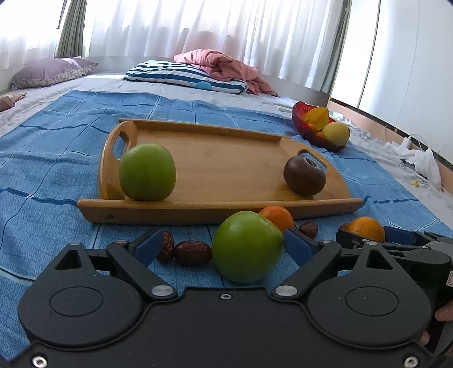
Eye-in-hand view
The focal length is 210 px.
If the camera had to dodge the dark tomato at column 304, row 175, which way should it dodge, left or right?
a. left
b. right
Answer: a
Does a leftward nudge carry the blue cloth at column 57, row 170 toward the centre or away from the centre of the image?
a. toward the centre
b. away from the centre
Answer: b
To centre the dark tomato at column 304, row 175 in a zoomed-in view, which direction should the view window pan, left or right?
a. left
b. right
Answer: b
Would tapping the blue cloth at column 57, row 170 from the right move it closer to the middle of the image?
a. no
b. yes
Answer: a
